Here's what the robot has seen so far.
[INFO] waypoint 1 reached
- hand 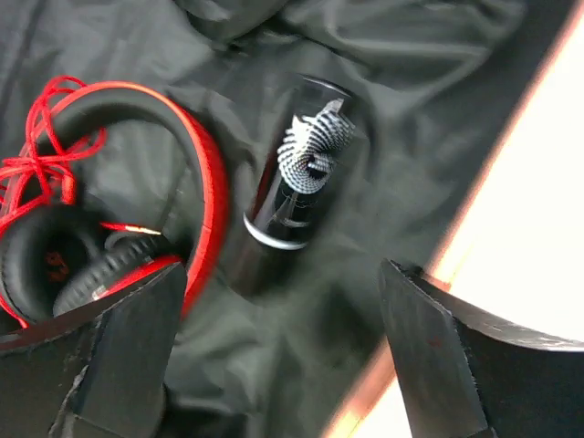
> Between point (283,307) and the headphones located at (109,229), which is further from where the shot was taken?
The headphones located at (109,229) is more distant.
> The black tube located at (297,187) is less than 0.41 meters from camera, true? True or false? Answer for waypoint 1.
True.
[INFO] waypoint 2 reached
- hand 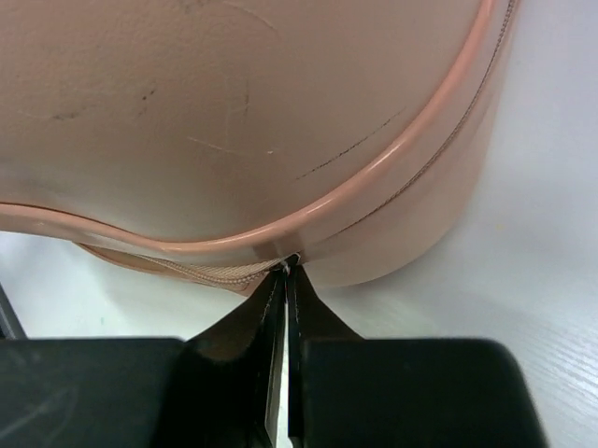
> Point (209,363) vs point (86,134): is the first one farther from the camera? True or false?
False.
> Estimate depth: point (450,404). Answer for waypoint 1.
Roughly 0.077 meters from the viewpoint.
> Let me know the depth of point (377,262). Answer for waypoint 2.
The camera is 0.158 meters from point (377,262).
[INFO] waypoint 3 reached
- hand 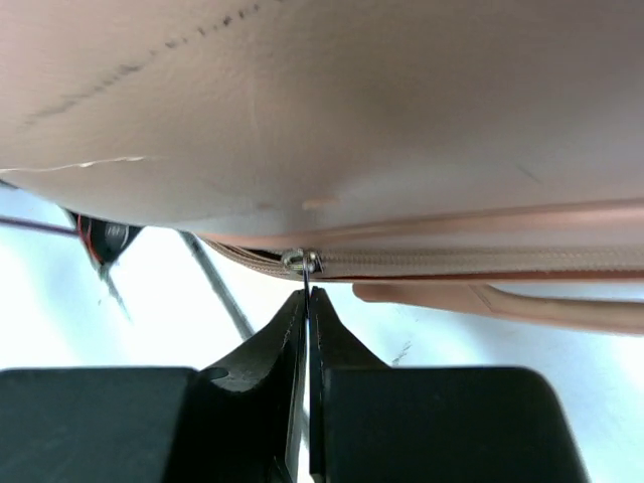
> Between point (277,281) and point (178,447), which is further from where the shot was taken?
The farther one is point (277,281).
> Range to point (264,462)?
Somewhere near 0.061 meters.
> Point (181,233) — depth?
It's roughly 0.308 meters from the lens.
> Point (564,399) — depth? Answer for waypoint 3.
About 0.191 meters.
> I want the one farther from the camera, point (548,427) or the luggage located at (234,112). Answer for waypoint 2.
I'd go with point (548,427).
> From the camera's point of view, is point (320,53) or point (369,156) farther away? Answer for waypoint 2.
Farther: point (369,156)
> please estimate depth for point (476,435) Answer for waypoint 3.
Point (476,435) sits about 0.030 meters away.
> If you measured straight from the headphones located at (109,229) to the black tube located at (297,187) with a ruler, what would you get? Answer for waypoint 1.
Straight line: 0.183 meters.
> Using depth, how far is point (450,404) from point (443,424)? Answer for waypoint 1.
The distance is about 0.007 meters.
